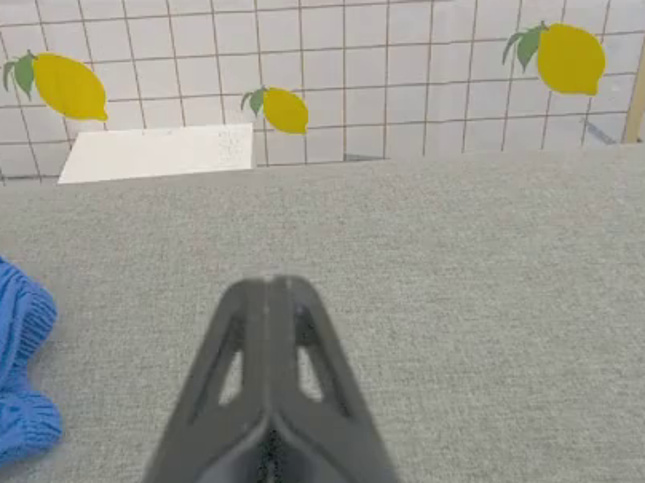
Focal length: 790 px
How much distance separates the camera from point (205, 61)? In cm, please. A rough figure will do. Tell me briefly.
89 cm or so.
Taking depth into account, what's the distance between point (371, 243) and point (530, 349)? In cm, please. A rough figure will do. Tell me briefly.
About 9 cm.
Point (229, 236) — depth? In cm, please. A rough figure will do. Tell me briefly.
The camera is 37 cm from point (229, 236).
As seen in the photo, which lies farther from the camera: point (371, 243) or point (580, 88)? Tell me briefly.
Point (580, 88), by depth.
How far does the camera sit from point (530, 349)? In cm, please. A rough figure will do. Tell me briefly.
Somewhere near 30 cm.
What's the distance to point (37, 115) from the camera position? In cm, please. A rough figure will do. Tell me briefly.
Around 91 cm.
For this image, determine the depth of point (583, 455). In cm, please. A rough figure will do. Tell me briefly.
Point (583, 455) sits about 26 cm away.
what's the real distance point (580, 88) to point (37, 115)
In cm, please. A rough figure will do. Tell me briefly.
About 64 cm apart.
